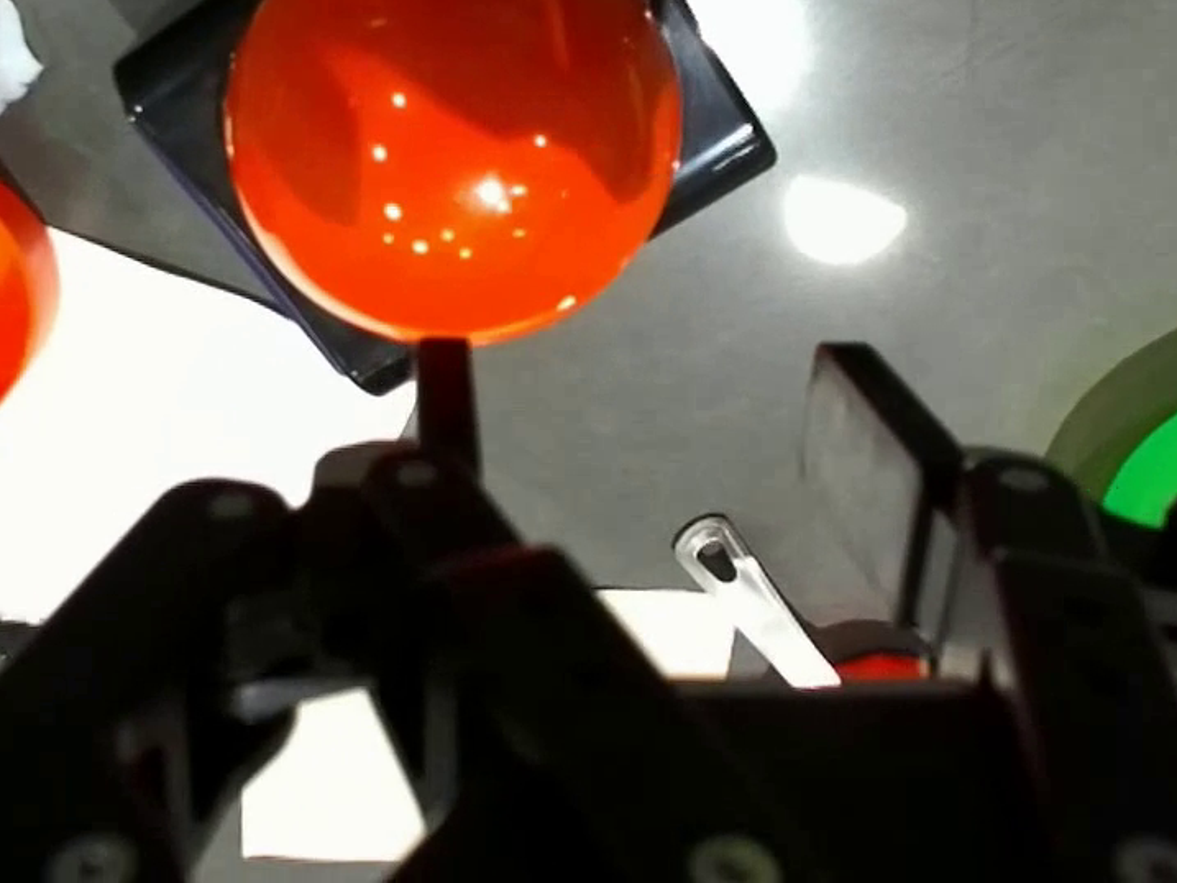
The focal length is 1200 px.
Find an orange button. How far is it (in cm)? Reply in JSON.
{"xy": [455, 122], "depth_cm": 21.0}
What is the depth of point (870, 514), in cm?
14.9
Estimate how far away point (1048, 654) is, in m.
0.091
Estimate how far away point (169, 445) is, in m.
0.371
